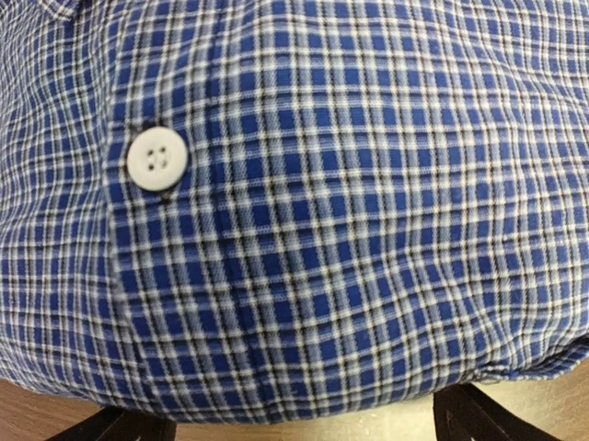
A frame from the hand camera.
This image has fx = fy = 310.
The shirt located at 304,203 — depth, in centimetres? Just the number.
6.7
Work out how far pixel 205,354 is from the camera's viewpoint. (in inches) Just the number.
2.5
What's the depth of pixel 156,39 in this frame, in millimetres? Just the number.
62
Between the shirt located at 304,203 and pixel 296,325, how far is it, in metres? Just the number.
0.027
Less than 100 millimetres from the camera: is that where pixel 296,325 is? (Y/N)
Y
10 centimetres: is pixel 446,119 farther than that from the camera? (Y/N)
N
